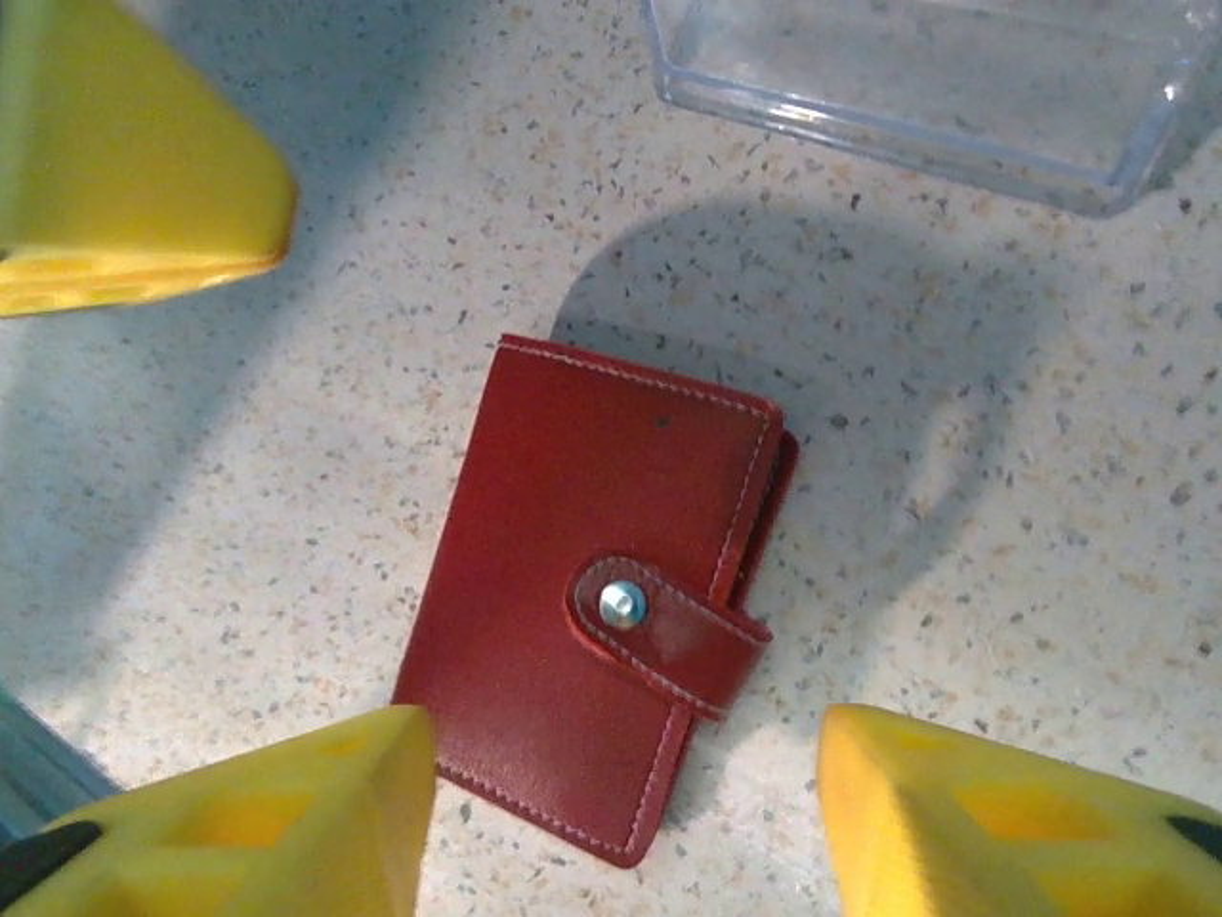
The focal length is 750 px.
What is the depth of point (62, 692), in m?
0.27
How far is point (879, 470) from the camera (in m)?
0.16
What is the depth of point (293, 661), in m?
0.22
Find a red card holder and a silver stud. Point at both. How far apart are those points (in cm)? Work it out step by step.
Red card holder: at (617, 476), depth ≈ 16.2 cm
Silver stud: at (621, 600), depth ≈ 15.0 cm
Offset in the image plane ≈ 2.5 cm
Depth offset = 16.2 − 15.0 = 1.2 cm
Distance = √(offset in the image plane² + depth offset²) = √(2.5² + 1.2²) = 2.8 cm
